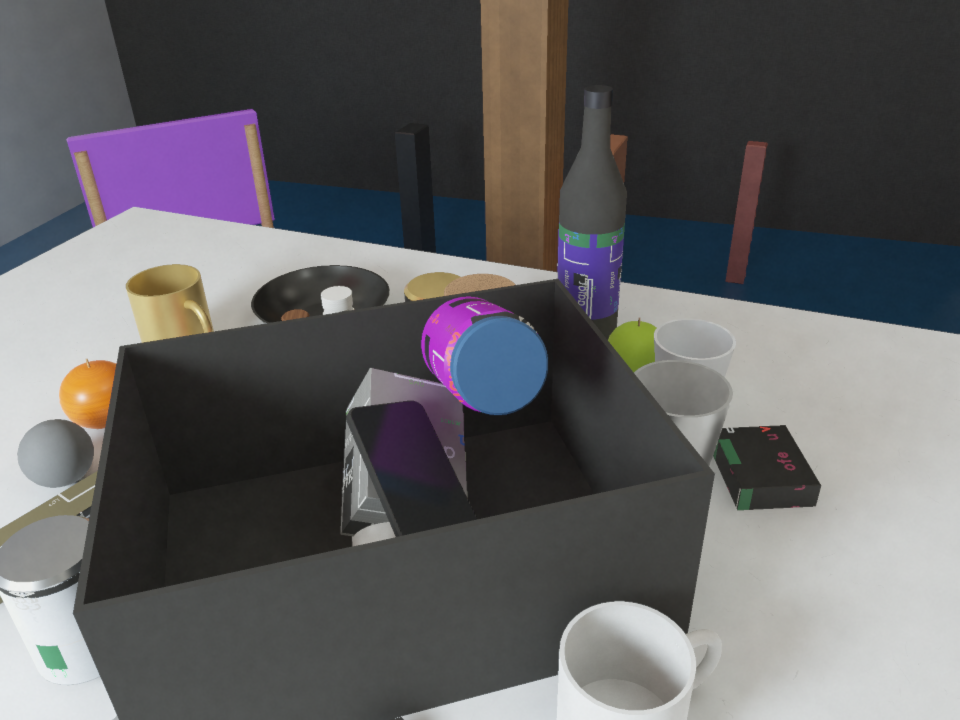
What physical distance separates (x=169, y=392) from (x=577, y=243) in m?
0.466

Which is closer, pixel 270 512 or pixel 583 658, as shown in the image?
pixel 583 658

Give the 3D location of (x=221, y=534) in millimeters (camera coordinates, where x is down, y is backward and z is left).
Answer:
(158, -744, 235)

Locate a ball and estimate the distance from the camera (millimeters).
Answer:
(55, 453), 771 millimeters

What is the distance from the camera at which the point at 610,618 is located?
570 millimetres

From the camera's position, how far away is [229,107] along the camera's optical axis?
3845mm

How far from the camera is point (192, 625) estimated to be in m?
0.489

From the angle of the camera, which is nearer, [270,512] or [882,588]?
[882,588]

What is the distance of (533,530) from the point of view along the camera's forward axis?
0.527 metres

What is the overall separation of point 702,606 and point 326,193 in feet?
11.233

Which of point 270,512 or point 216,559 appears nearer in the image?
point 216,559

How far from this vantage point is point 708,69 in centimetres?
312.2

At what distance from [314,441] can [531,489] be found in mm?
217

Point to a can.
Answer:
(48,595)

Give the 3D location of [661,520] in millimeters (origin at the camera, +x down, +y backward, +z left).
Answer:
(109, -555, -123)

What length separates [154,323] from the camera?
37.49 inches

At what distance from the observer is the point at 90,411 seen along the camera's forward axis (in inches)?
33.41

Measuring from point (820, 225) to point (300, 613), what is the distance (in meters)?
3.238

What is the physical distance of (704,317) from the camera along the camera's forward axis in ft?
3.471
